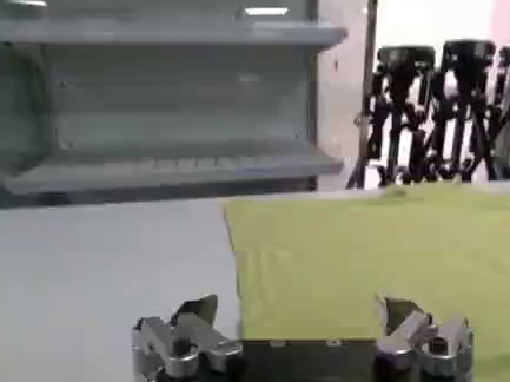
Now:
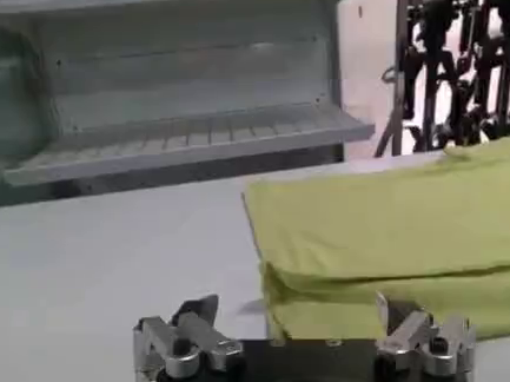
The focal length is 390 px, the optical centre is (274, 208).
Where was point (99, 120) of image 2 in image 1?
[94, 139]
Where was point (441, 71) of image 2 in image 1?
[404, 120]
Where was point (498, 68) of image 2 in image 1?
[453, 122]
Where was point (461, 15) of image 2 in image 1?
[420, 75]
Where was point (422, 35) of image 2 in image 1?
[389, 88]
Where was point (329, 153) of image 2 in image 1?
[303, 184]
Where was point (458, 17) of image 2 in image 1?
[419, 75]
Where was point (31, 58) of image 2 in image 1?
[37, 79]
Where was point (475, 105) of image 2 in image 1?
[432, 151]
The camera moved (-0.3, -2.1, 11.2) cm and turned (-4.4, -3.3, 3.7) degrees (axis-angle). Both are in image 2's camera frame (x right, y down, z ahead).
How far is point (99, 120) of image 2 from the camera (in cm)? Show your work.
Match in image 1: (94, 139)
Lens distortion: small
Corrected for the turn = (94, 139) rotated by (4.4, 3.3, -3.7) degrees = (113, 121)
Disparity in x = 113 - 99 = 14 px
Pixels from centre = 113 - 274 = -161 px
Depth = (focal length · move right - pixels from centre · move ahead) / disparity = (390 · (-0.3) - (-161) · 11.2) / 14 = (-117 - (-1803.2)) / 14 = 1686.2 / 14 = 120.4 cm
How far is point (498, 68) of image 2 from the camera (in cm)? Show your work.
Match in image 1: (453, 122)
Lens distortion: small
Corrected for the turn = (453, 122) rotated by (4.4, 3.3, -3.7) degrees = (478, 74)
Disparity in x = 478 - 498 = -20 px
Pixels from centre = 478 - 274 = 204 px
Depth = (focal length · move right - pixels from centre · move ahead) / disparity = (390 · (-0.3) - 204 · 11.2) / (-20) = (-117 - 2284.8) / (-20) = -2401.8 / (-20) = 120.1 cm
